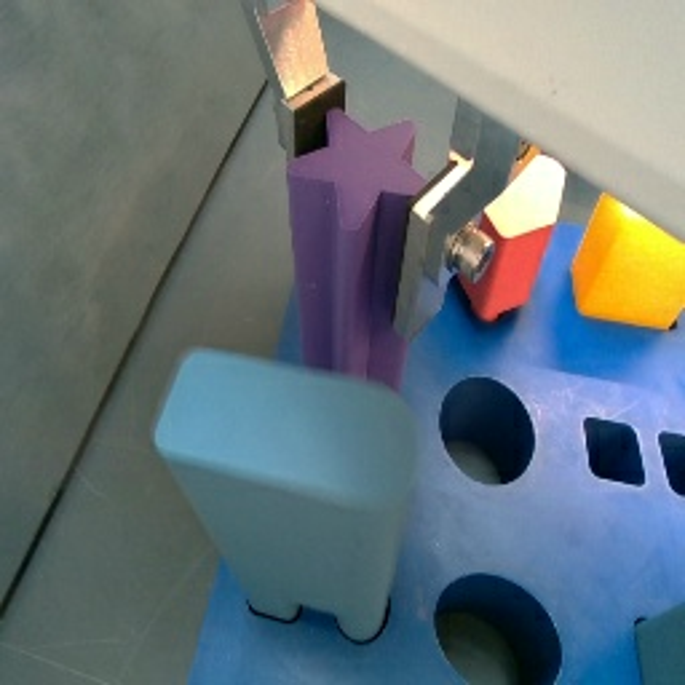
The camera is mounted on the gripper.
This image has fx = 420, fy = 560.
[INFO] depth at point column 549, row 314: 8.6 inches
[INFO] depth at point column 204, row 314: 11.6 inches
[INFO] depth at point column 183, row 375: 3.3 inches
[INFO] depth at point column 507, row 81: 2.6 inches
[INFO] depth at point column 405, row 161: 4.9 inches
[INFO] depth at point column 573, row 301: 8.7 inches
